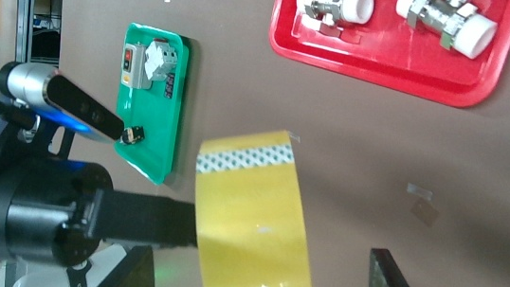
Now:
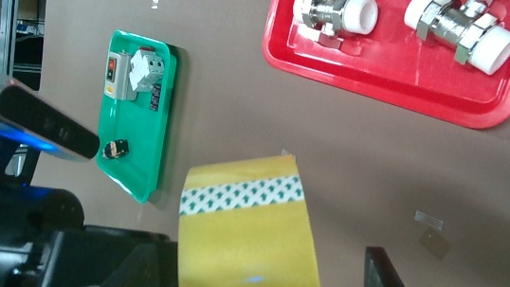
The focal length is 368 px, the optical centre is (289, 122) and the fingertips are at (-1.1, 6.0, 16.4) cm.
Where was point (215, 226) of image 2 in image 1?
[224, 181]
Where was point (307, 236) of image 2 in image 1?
[295, 189]
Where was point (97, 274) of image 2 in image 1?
[129, 229]
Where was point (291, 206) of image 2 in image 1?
[283, 167]
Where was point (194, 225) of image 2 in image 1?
[208, 181]
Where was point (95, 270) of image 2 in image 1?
[127, 227]
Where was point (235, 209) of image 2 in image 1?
[239, 169]
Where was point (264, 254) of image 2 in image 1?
[262, 202]
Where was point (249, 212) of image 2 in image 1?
[250, 171]
